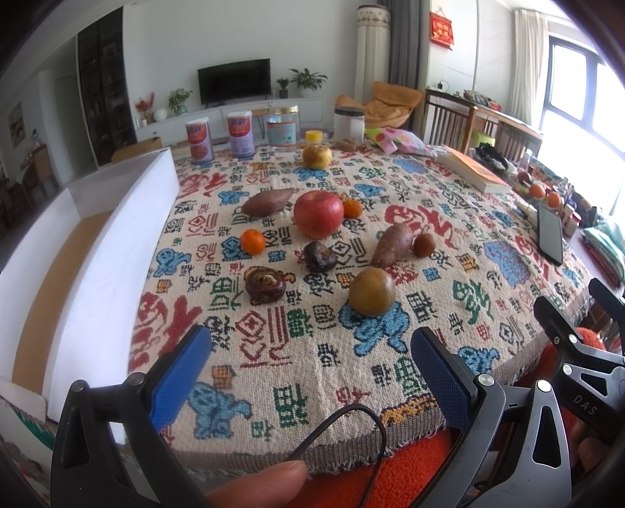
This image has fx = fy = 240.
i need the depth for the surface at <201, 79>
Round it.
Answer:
202 centimeters
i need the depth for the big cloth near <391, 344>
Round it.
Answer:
21 centimeters
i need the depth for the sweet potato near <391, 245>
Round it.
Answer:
27 centimeters
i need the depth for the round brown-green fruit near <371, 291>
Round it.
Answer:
21 centimeters
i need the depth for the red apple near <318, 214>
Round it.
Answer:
29 centimeters
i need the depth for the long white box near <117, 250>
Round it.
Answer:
21 centimeters
